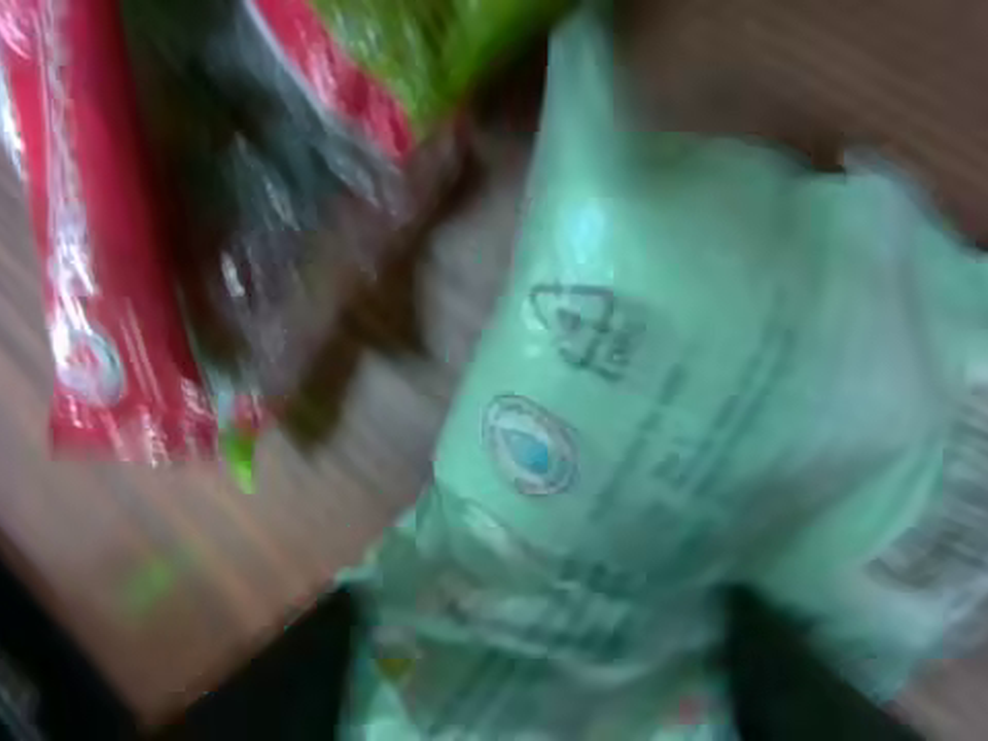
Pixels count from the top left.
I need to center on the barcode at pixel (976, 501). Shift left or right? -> right
